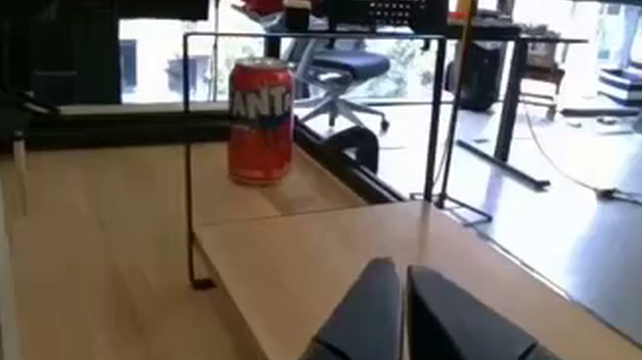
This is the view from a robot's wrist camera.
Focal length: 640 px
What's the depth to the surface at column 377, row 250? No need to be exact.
44 centimetres

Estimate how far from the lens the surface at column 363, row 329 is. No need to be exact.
8 centimetres

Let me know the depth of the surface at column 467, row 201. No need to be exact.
301 centimetres

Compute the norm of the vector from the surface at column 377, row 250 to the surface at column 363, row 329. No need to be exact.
37 centimetres

